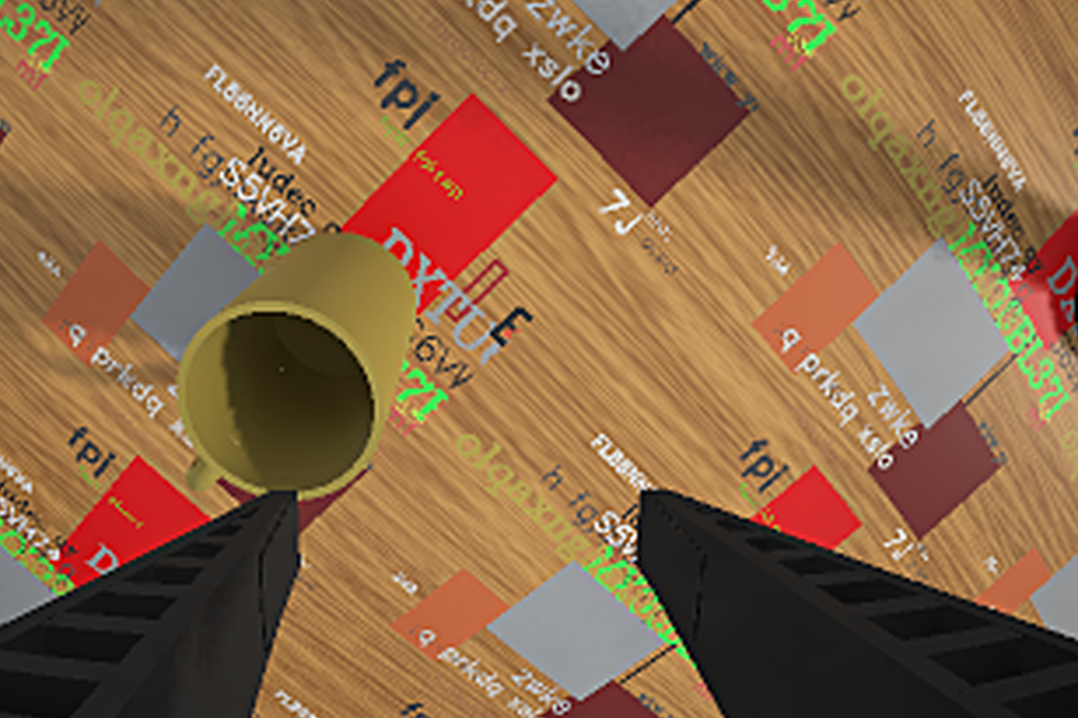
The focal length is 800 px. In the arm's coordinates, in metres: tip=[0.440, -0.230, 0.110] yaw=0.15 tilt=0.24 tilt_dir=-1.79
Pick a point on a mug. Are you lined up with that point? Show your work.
Mug: pixel (295, 373)
Going straight down, the gripper lands at: (484, 272)
Gap right in the image ~ -0.079 m
Gap up in the image ~ -0.043 m
Image right, in the arm's axes = (cos(yaw), sin(yaw)) = (cos(0.15), sin(0.15)) = (0.989, 0.149)
Image up, in the arm's axes = (-sin(yaw), cos(yaw)) = (-0.149, 0.989)
Move = gap right * image right + gap up * image up = -0.079 * (0.989, 0.149) + (-0.043) * (-0.149, 0.989) = (-0.072, -0.054) m
Target = tip + move = (0.440, -0.230) + (-0.072, -0.054) = (0.368, -0.284) m
Length of the move = sqrt((-0.072)**2 + (-0.054)**2) = 0.090 m
Lined up (within 0.02 m)? 0.090 >= 0.02, so no
